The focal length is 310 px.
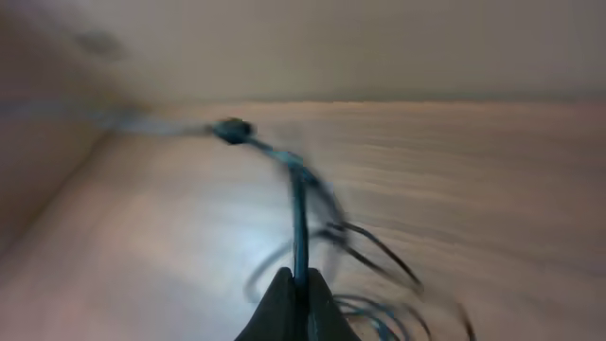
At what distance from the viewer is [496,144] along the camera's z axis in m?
0.407

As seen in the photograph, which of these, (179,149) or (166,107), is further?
(166,107)

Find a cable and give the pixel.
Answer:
(298, 218)

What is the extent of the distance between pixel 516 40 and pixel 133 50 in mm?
704

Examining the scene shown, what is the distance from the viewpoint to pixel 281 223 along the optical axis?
473mm

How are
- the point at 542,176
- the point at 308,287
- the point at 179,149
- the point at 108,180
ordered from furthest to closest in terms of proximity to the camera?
the point at 108,180 → the point at 179,149 → the point at 542,176 → the point at 308,287

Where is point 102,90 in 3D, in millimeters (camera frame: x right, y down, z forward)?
(-556, -224, 859)

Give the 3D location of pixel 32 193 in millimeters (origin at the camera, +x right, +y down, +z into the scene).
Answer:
(-681, 60, 775)

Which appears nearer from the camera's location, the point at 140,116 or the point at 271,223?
the point at 271,223

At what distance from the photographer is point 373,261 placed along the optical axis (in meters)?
0.386

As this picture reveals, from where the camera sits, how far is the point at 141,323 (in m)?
0.472

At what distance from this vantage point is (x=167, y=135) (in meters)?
0.748

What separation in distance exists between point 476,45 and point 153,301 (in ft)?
1.991

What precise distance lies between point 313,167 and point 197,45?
33.0 cm

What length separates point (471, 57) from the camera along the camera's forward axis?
42.5cm

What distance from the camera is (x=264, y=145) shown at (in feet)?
1.927

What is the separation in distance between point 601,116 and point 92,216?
0.908m

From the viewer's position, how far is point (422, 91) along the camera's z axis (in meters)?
0.503
